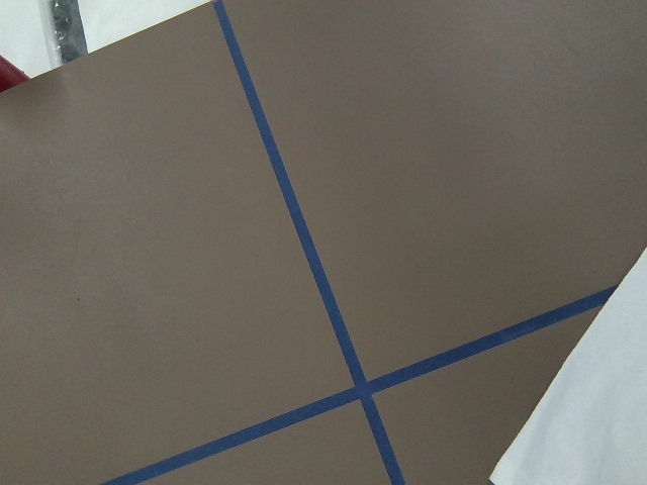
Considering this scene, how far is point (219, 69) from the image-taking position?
0.454m

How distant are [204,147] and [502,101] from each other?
10.65 inches

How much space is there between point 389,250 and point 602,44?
0.855 ft

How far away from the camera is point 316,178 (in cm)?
41.6

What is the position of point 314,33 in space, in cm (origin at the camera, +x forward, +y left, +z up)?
(44.9, 0.9, 20.2)

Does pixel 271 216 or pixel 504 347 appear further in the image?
pixel 271 216

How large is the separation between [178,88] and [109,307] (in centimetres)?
21.7

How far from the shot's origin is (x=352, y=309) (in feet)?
1.269

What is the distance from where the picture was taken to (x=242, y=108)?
441 mm

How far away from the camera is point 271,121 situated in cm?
43.4

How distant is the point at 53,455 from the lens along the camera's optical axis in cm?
39.2

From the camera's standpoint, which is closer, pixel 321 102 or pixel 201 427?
pixel 201 427

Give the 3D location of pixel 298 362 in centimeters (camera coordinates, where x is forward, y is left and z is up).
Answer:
(38.3, 2.1, -9.5)

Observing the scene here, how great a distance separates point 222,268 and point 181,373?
0.094m

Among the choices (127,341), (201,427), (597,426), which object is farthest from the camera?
(127,341)

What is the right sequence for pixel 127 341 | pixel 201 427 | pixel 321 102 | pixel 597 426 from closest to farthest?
pixel 597 426
pixel 201 427
pixel 127 341
pixel 321 102

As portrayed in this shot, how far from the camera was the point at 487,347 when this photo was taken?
0.367 meters

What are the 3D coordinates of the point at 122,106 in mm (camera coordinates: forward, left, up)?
(459, 197, 136)

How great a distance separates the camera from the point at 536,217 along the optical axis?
0.384m

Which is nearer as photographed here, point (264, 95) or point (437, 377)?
point (437, 377)

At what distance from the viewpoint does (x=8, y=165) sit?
0.462 m

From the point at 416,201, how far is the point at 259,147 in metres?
0.150

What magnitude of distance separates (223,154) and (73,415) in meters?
0.261
